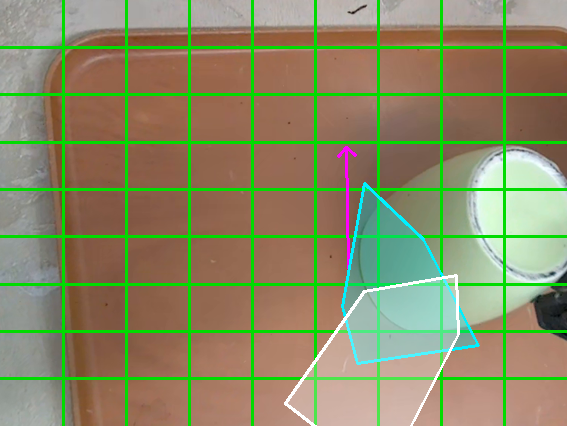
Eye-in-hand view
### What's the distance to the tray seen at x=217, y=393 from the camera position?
About 10.5 inches.

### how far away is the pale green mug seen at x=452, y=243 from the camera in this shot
About 8.4 inches.

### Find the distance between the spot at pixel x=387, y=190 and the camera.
About 12.3 inches.

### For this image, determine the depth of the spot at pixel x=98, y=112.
About 11.4 inches.

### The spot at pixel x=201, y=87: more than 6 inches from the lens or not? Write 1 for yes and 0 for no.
1

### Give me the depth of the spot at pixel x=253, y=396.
About 10.6 inches.

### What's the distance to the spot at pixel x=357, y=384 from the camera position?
About 11.0 inches.

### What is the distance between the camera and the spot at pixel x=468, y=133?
About 13.2 inches.

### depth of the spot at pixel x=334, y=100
About 12.6 inches.

